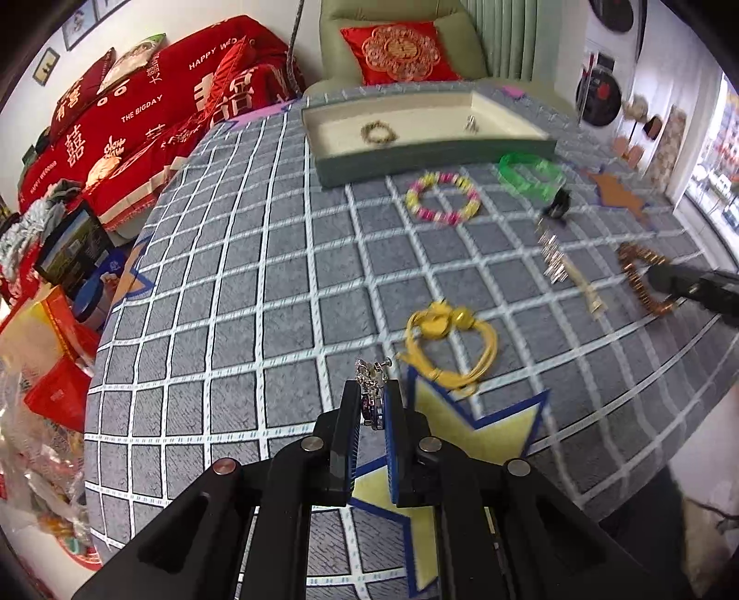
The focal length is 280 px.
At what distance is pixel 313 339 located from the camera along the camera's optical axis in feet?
0.549

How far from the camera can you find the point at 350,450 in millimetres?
74

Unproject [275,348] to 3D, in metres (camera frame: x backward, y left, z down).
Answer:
(-0.166, 0.059, 0.020)

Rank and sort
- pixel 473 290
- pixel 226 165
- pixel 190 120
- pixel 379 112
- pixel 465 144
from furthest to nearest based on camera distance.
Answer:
pixel 190 120
pixel 379 112
pixel 226 165
pixel 465 144
pixel 473 290

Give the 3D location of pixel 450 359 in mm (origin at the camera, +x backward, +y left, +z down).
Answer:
(-154, -43, 24)

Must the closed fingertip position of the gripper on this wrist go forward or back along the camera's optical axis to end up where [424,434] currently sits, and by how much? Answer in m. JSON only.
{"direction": "back", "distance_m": 0.047}

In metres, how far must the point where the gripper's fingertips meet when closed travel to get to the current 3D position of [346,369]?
0.030

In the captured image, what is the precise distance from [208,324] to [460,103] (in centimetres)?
48.2

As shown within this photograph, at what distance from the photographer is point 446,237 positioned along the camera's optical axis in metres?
0.203

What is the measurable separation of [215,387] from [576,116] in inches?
47.29

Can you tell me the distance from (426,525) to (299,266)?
18.2 cm

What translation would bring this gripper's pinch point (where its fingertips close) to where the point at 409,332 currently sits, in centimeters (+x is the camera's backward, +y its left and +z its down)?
(-2.9, -2.1, -2.6)

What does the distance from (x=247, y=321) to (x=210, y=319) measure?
0.111 feet

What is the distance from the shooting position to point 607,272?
175mm

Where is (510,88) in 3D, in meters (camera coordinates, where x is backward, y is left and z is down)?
(-0.483, -0.348, -0.574)

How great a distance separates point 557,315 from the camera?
0.161 meters

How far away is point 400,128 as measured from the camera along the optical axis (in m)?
0.313

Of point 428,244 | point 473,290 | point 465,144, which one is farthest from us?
point 465,144

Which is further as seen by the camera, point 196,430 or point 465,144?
point 465,144

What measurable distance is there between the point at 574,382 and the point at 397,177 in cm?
22.9

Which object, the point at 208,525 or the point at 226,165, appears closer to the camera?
the point at 208,525

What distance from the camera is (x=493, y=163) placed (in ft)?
0.852

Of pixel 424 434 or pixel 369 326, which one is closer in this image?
pixel 424 434

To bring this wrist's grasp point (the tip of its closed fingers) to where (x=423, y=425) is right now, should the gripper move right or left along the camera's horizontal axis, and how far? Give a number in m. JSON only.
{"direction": "right", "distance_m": 0.017}

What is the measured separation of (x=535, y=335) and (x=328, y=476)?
0.146 m

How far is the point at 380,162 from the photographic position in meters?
0.235

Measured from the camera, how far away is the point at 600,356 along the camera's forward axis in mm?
142
